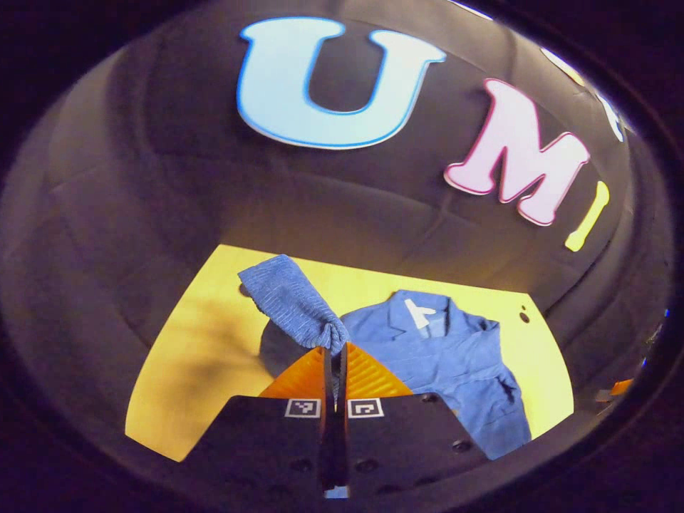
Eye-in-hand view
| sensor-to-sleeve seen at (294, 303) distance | 6.2 in |
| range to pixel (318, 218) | 17.5 in |
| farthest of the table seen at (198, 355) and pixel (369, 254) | pixel (369, 254) |
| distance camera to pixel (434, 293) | 20.7 in |
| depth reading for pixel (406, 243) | 19.7 in |
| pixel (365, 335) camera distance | 16.2 in |
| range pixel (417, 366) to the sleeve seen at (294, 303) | 13.0 in |
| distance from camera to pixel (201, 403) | 9.6 in |
